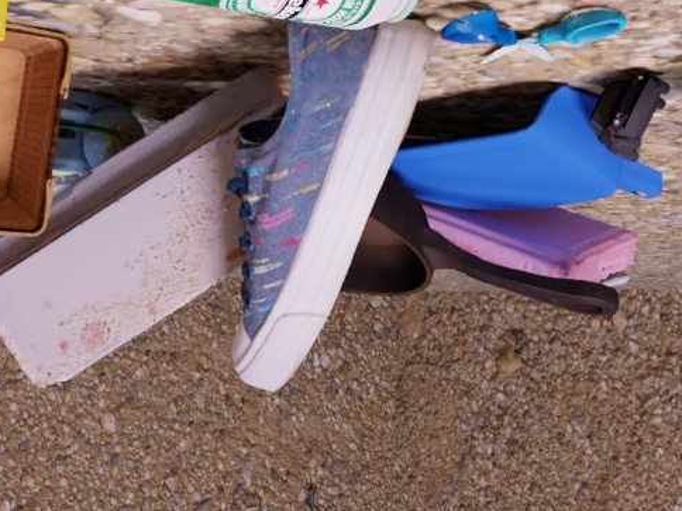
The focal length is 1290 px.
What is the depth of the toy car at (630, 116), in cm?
76.3
